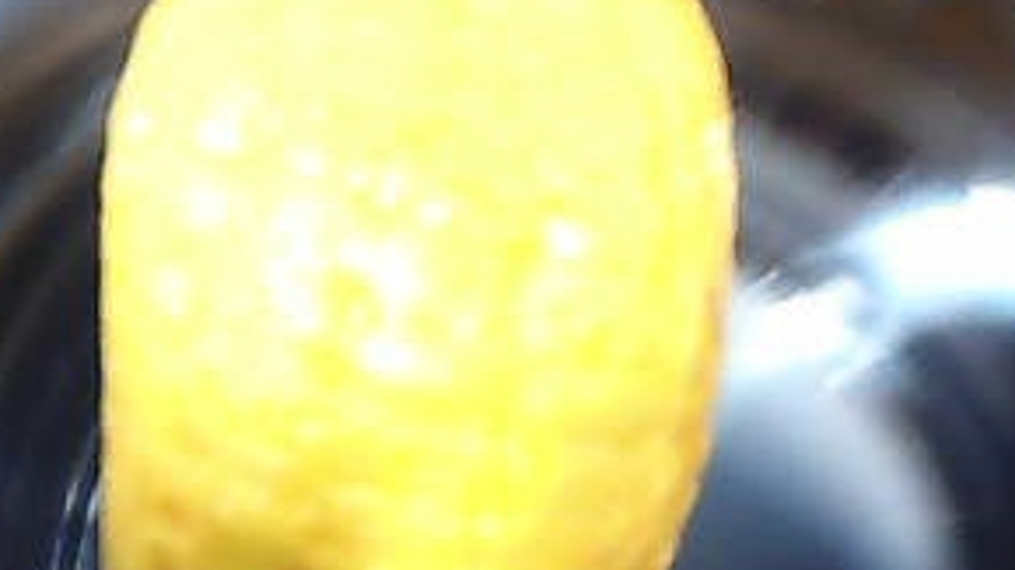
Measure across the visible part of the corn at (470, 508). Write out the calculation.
Real size ≈ 3.6 cm
Endpoints: (104, 499), (685, 514)
Size in pixels = √((685 - 104)² + (514 - 499)²) = 581 px
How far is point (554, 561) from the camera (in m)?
0.091
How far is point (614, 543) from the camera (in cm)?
9.3
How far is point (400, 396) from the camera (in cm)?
8.6
